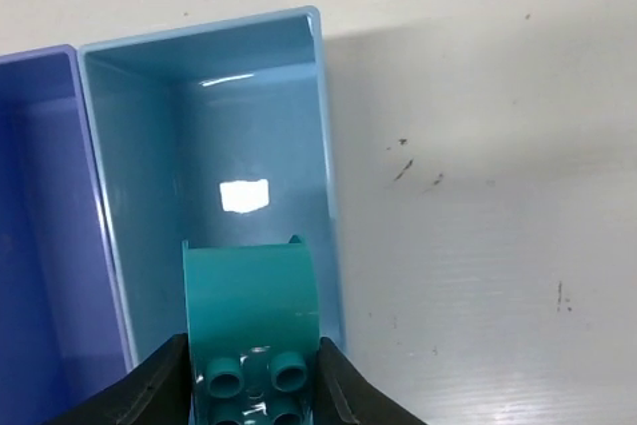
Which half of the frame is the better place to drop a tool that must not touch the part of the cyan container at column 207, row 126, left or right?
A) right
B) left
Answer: A
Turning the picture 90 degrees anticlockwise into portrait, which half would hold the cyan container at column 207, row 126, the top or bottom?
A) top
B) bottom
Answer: B
